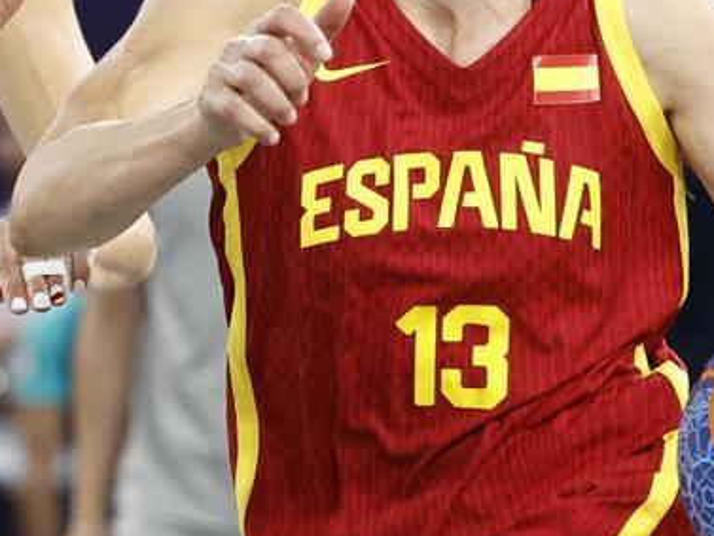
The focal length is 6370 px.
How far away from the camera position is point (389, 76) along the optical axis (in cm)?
772

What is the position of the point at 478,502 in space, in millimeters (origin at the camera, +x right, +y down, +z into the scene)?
(146, 282, 7674)

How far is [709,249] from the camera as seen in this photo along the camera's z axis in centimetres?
1641

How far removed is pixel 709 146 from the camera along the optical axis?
7.77 meters

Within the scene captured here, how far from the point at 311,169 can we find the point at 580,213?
329 millimetres

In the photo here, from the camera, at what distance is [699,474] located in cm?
730

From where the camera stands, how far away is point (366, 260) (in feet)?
25.1

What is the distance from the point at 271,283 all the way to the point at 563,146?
1.33 ft

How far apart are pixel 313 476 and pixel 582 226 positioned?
0.49 m

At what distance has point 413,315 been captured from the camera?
7657mm

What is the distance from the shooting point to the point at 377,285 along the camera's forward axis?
7660 millimetres

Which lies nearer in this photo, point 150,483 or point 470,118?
point 470,118

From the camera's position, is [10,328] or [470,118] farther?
[10,328]

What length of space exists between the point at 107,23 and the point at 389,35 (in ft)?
35.0

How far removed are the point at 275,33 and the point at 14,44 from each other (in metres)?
1.81

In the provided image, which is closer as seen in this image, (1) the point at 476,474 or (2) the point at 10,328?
(1) the point at 476,474

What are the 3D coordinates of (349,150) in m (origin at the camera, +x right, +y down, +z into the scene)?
(-0.01, -0.14, 7.68)

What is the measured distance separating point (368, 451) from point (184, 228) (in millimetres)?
4567

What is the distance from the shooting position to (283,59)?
6.60 metres

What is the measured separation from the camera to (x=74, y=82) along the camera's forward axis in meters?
8.40

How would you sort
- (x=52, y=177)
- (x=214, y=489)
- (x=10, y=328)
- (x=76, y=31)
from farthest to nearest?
(x=10, y=328) → (x=214, y=489) → (x=76, y=31) → (x=52, y=177)

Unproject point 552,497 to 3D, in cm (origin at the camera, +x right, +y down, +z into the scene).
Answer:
(23, 28, 768)

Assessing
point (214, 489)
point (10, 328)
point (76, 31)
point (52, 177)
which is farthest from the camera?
point (10, 328)
